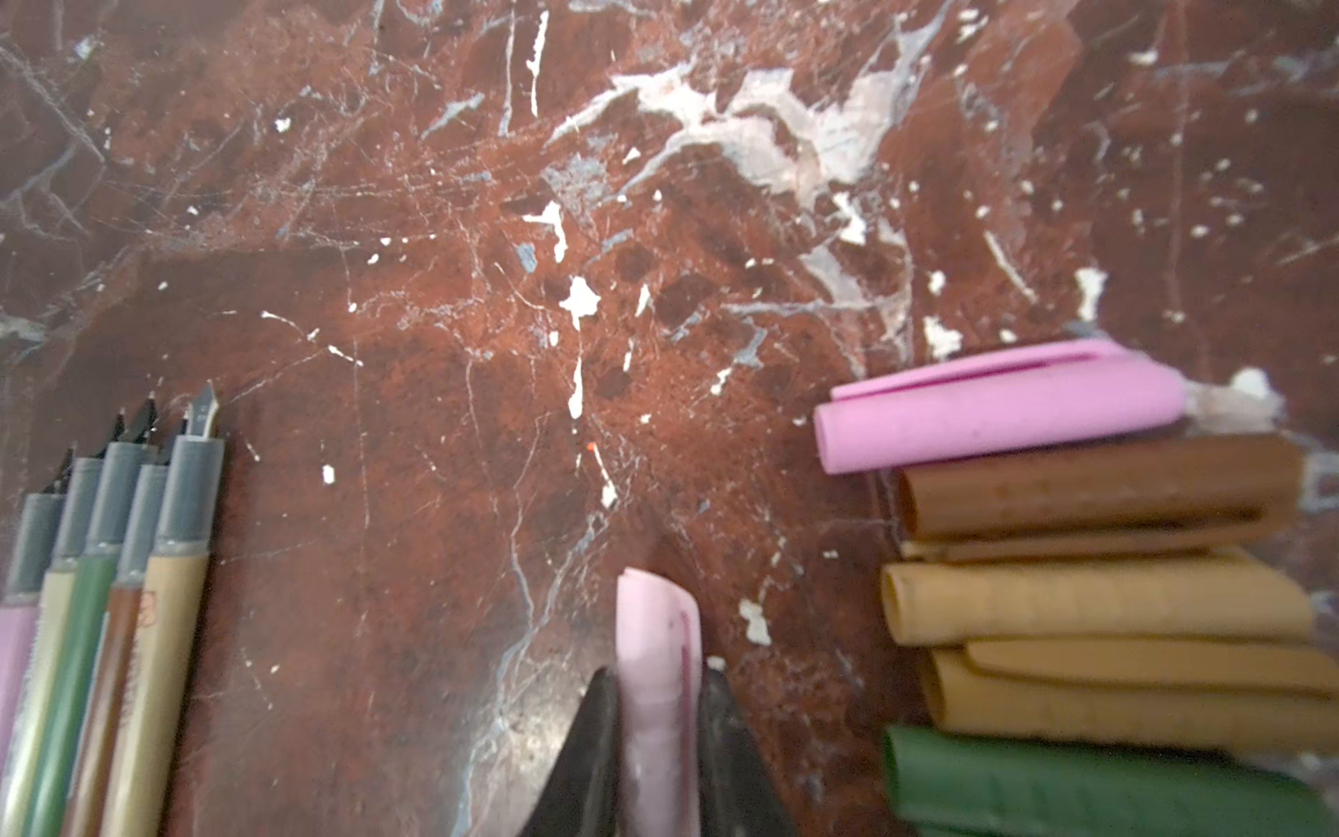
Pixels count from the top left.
- How wide must the gripper open to fit around the pink pen cap at [1029, 396] (cm)?
- 1.8 cm
- Compute the norm of the vector from the brown pen cap at [1164, 495] to the pink pen cap at [1029, 396]. Report lengths in cm.
- 2.4 cm
